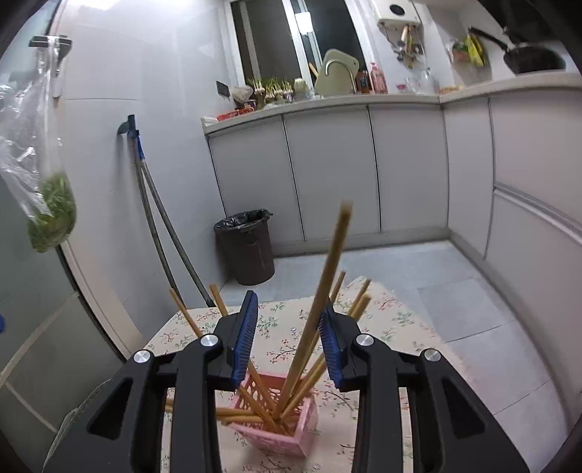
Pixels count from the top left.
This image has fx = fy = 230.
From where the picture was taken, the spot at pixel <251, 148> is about 1041 millimetres away.
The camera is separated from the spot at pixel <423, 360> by 62 millimetres.
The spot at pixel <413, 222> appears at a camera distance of 1074 millimetres.
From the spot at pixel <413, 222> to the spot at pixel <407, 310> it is 849 millimetres.
